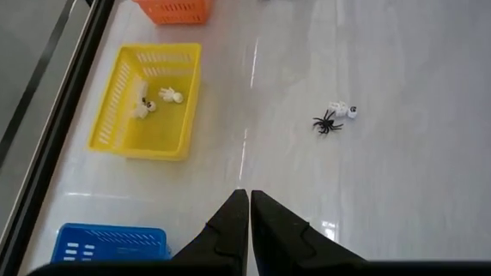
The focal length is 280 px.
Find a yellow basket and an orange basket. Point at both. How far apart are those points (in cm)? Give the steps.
Yellow basket: pixel (154, 137), depth ~ 36.8 cm
Orange basket: pixel (161, 10), depth ~ 41.3 cm
Gap across the image ~ 19.3 cm
Depth gap = 41.3 - 36.8 = 4.5 cm
Distance = sqrt(gap across the image**2 + depth gap**2) = sqrt(19.3**2 + 4.5**2) = 19.8 cm
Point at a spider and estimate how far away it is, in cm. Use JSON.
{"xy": [327, 125], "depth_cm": 33.9}
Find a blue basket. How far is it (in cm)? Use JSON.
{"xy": [88, 242], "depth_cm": 30.2}
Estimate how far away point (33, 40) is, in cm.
180.3
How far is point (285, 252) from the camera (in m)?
0.064
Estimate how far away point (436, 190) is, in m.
0.294
